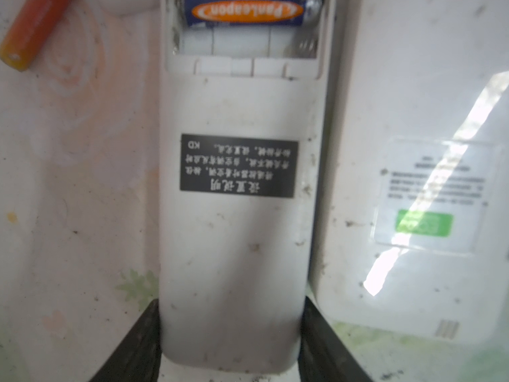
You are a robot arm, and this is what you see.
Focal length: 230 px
(1) Which way would a fan aimed from the blue-and-orange battery at column 212, row 8 at the orange battery at column 36, row 20 push the air, right or left as seen by the camera?
a: right b: left
Solution: b
(2) A curtain drawn sideways across the camera's view hides the blue-and-orange battery at column 212, row 8 sooner than the orange battery at column 36, row 20. Was it drawn from the right or left?
a: right b: left
Solution: a
